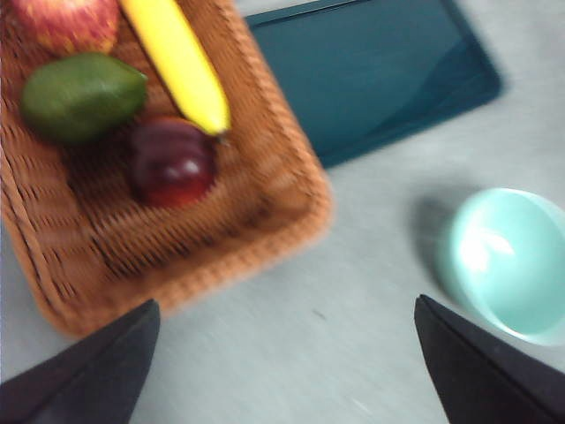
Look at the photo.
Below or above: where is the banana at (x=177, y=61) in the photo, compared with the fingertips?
The banana at (x=177, y=61) appears above the fingertips in the photo.
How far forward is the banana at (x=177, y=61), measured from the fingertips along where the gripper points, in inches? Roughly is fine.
It's 9 in.
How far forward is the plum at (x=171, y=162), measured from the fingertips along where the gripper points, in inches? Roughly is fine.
It's 6 in.
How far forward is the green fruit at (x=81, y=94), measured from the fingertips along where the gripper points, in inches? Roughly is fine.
It's 7 in.
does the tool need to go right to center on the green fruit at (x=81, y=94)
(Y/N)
N.
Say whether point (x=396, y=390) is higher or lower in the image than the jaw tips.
Point (x=396, y=390) is lower in the image.
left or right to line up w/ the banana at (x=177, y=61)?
Left!
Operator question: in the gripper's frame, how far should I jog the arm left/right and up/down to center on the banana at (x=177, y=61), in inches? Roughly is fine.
In the gripper's own frame, pointing the fingers straight at the banana at (x=177, y=61) calls for a shift of 3 in to the left and 3 in up.
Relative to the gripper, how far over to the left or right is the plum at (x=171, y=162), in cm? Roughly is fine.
For the plum at (x=171, y=162): 8 cm to the left.
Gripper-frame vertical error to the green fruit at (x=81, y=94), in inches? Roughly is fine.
The up/down offset of the green fruit at (x=81, y=94) from the tool axis, in gripper coordinates, is 2 in up.
